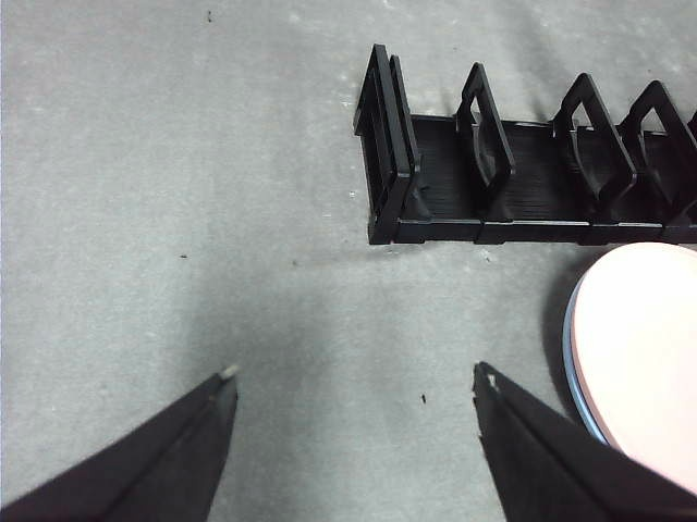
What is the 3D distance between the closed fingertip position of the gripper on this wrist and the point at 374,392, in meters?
0.190

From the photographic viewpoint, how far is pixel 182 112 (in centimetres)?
38.9

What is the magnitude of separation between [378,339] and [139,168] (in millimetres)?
209

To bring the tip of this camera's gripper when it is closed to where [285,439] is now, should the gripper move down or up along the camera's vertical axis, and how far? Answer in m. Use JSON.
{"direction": "down", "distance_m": 0.072}

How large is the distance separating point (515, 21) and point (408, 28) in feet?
0.425

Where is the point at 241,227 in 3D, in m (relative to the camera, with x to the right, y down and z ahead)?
(-0.081, -0.024, 0.347)

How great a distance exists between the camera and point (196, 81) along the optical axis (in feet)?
1.340

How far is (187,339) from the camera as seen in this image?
0.988ft

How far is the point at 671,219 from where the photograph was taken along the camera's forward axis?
0.390 meters

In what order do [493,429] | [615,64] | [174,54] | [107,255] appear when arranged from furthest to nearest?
[615,64] → [174,54] → [107,255] → [493,429]

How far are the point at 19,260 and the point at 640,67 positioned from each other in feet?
1.976

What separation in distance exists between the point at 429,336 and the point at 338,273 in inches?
2.98

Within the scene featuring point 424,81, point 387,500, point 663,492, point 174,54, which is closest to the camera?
point 663,492

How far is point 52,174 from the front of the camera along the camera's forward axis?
0.341 metres

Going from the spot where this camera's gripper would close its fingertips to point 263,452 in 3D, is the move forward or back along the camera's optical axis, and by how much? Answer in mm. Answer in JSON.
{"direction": "forward", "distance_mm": 155}

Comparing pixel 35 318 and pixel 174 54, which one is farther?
pixel 174 54

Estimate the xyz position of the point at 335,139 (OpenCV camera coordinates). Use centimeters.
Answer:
(-1.7, -10.0, 40.5)

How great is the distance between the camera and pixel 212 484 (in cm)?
10.7

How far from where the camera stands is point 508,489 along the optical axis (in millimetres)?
101

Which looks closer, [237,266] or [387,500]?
[387,500]

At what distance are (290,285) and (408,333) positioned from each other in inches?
3.38

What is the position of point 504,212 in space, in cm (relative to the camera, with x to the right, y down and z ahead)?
(10.8, -3.6, 36.2)

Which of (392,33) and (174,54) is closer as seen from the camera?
(174,54)

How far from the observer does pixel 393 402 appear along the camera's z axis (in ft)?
1.001

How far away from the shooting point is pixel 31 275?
0.995 ft

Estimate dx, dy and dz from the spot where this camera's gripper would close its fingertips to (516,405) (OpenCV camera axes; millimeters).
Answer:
(30, -1, -26)

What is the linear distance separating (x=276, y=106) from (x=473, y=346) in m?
0.249
